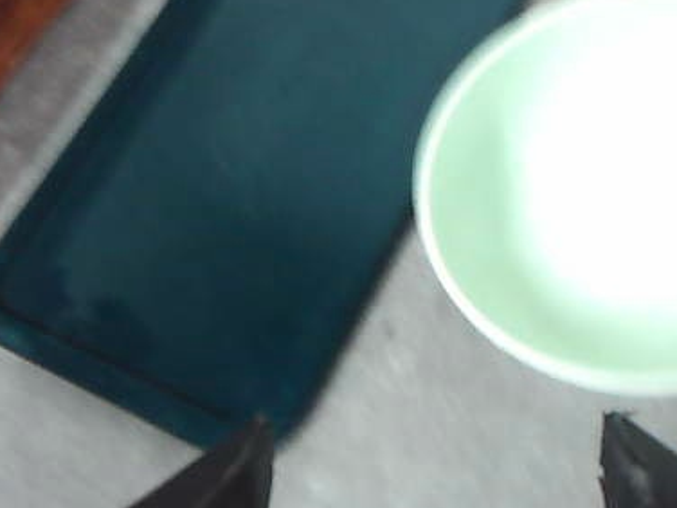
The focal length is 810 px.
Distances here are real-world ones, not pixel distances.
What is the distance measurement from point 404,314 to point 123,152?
0.493ft

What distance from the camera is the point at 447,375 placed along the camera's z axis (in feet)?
0.944

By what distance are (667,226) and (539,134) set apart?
0.058 meters

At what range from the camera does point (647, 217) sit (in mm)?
288

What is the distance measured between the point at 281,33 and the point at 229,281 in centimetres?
11.9

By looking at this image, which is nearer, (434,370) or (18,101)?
(434,370)

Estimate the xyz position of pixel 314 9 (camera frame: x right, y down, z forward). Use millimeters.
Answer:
(-11, -109, 368)

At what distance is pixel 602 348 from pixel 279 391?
0.116 metres

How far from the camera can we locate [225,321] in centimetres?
31.9

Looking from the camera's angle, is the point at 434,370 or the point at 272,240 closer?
the point at 434,370

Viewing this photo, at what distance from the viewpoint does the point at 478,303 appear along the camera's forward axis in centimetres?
25.3

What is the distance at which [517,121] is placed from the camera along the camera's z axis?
0.961 feet

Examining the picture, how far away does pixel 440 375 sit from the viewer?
0.946 feet

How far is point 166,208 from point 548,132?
6.28 inches

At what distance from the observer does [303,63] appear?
357mm

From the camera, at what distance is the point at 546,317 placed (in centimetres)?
27.7

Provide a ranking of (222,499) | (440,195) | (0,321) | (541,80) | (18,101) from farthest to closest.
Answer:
1. (18,101)
2. (0,321)
3. (541,80)
4. (440,195)
5. (222,499)

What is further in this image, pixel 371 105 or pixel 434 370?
pixel 371 105

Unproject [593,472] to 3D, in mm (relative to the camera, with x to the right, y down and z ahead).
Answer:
(83, 72, 259)

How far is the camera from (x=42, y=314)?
0.346m

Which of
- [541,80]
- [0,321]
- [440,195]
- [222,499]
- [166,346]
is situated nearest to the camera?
[222,499]

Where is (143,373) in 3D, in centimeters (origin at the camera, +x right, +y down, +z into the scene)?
(-7.3, 4.5, 32.1)
